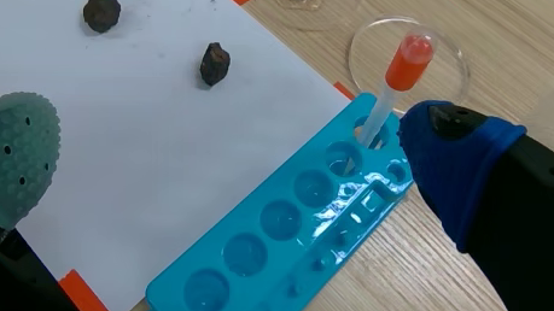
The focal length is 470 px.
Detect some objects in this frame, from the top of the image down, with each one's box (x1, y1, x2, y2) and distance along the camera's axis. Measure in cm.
- clear petri dish: [348, 17, 471, 115], 35.9 cm
- plastic tube with red cap: [357, 29, 437, 147], 16.2 cm
- dark brown rock: [200, 42, 231, 86], 31.2 cm

